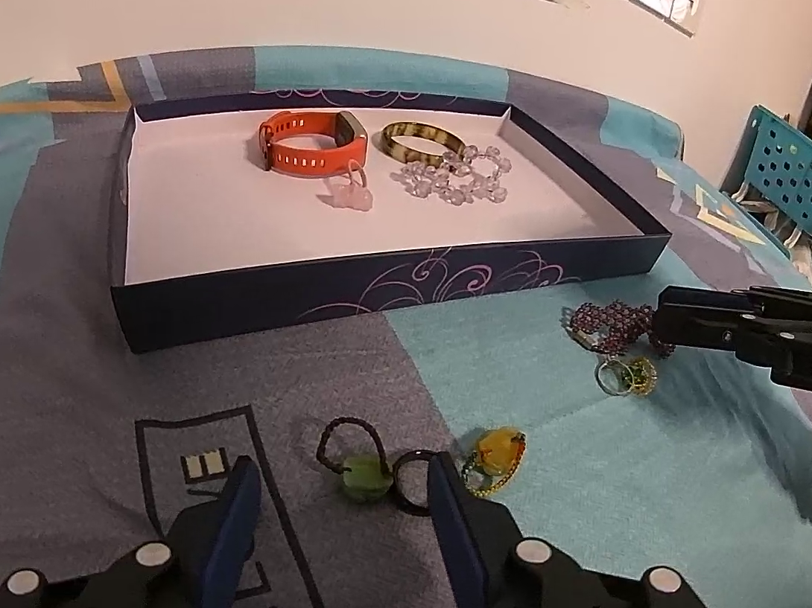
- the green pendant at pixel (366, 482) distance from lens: 5 inches.
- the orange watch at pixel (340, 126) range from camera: 10 inches.
